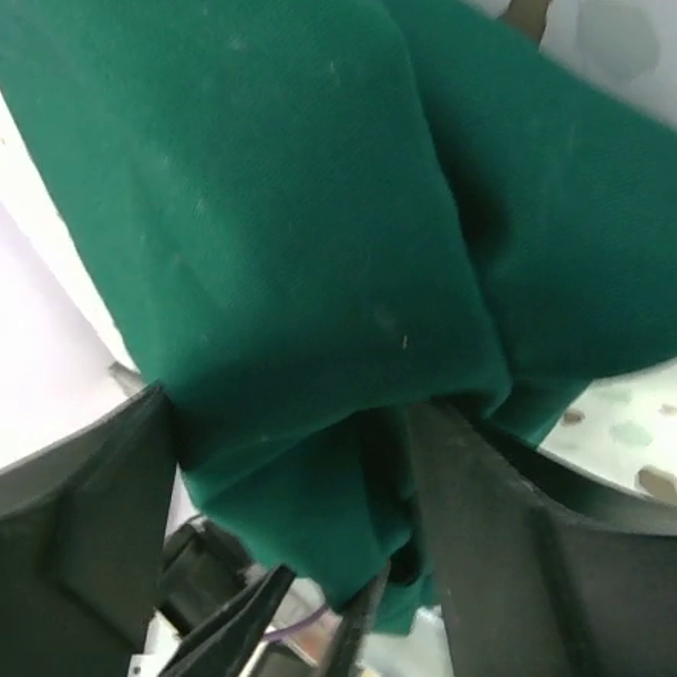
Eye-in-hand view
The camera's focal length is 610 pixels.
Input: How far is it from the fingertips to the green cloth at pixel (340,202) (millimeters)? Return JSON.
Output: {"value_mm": 65}
